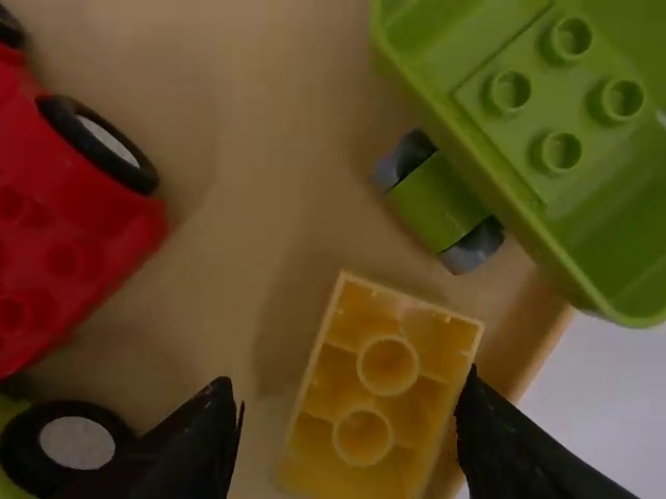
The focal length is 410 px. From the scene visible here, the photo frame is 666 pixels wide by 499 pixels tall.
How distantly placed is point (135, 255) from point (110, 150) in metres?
0.024

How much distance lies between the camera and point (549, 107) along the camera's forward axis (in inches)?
3.21

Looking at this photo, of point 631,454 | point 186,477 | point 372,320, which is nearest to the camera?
point 186,477

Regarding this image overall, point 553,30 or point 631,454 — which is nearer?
point 553,30

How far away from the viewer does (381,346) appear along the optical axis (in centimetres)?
8.9

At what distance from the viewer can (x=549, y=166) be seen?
0.080 metres

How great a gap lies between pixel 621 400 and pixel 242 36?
0.140 metres

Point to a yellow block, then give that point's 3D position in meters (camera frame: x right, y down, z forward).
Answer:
(387,366), at (0.010, 0.024, 0.087)

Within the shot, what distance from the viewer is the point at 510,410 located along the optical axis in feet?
0.245

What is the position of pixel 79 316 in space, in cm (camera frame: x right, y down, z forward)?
(-6.0, 1.4, 9.2)

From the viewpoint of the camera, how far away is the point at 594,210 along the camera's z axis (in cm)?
8.3

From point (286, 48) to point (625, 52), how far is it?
77 mm

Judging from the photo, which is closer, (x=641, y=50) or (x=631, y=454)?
(x=641, y=50)

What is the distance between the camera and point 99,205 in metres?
0.084

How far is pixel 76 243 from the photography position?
3.34 inches

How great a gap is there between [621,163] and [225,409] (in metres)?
0.097

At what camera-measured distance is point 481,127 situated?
0.082m

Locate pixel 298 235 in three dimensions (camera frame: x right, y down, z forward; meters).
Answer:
(-0.012, -0.005, 0.107)
